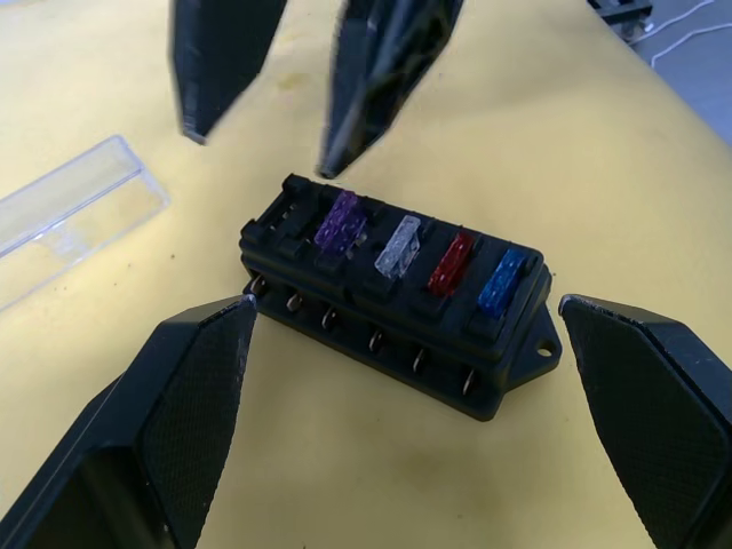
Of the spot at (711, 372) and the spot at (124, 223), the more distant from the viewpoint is the spot at (124, 223).
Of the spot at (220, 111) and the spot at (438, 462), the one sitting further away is the spot at (438, 462).
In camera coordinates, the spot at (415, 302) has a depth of 12.5 centimetres.
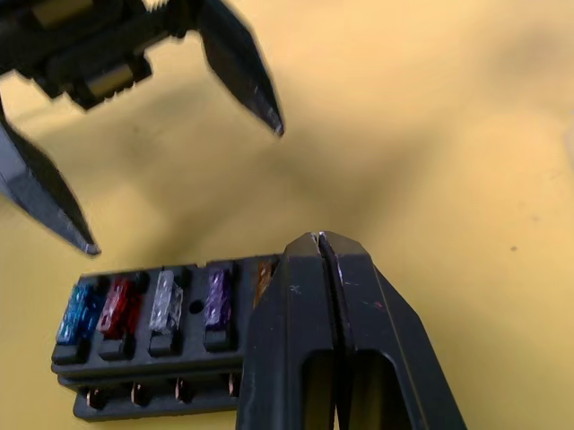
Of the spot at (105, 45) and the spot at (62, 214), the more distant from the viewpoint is the spot at (105, 45).
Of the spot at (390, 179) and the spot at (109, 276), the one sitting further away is the spot at (390, 179).
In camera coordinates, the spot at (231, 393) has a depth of 11.4 centimetres.
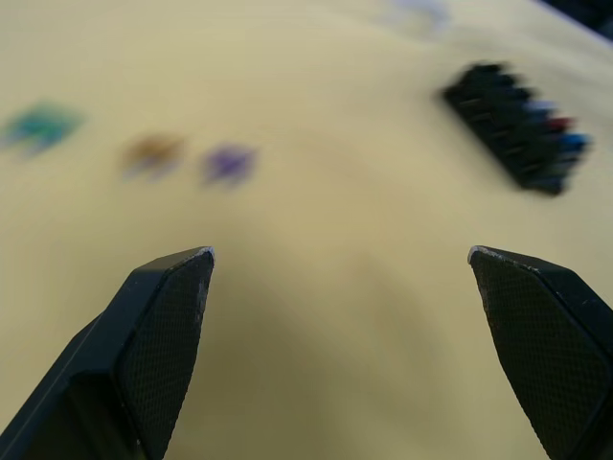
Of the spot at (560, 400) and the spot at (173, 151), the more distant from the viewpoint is the spot at (173, 151).
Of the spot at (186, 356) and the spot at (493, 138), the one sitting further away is the spot at (493, 138).
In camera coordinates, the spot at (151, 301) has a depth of 6.6 centimetres.
